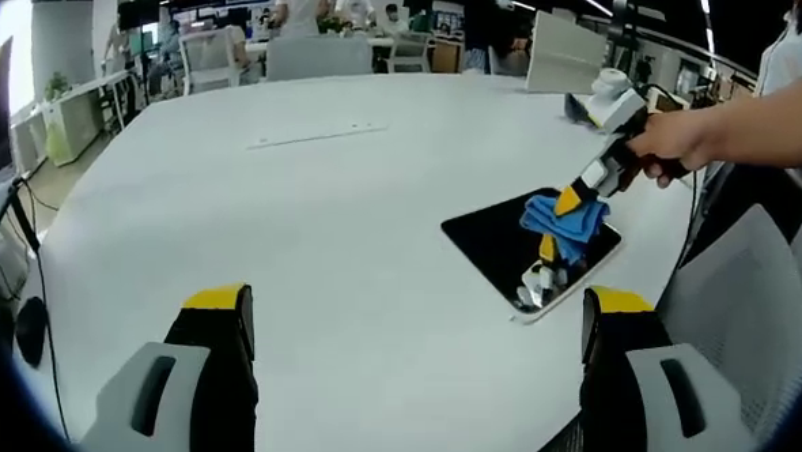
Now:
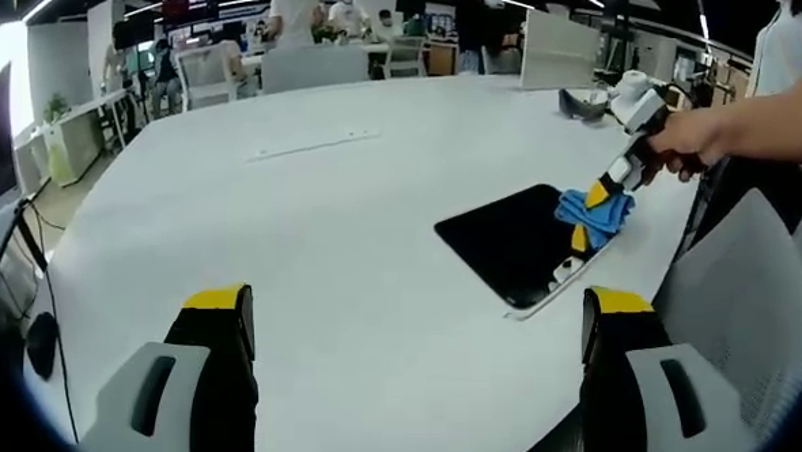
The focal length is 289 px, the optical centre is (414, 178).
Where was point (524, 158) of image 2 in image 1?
[528, 160]
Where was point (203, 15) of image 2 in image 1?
[209, 0]
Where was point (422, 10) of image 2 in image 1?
[428, 6]
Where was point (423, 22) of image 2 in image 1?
[429, 19]
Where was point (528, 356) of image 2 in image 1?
[532, 359]
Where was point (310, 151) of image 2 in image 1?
[313, 141]
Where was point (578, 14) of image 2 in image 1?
[585, 20]
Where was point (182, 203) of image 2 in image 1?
[180, 188]
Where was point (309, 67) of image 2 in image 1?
[313, 57]
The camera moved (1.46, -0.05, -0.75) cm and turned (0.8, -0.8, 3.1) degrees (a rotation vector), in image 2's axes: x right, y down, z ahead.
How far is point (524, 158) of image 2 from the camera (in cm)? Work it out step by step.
Same point in image 1: (528, 160)
Lens distortion: small
Without the rotation = (528, 160) rotated by (-0.8, 0.8, -3.1) degrees = (532, 158)
Shift in x = 532 - 524 = 8 px, too small to triangulate
Depth by eye ≈ 58.2 cm
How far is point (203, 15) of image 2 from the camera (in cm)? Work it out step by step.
Same point in image 1: (209, 0)
Lens distortion: too large to triangulate
Depth by eye ≈ 186.3 cm
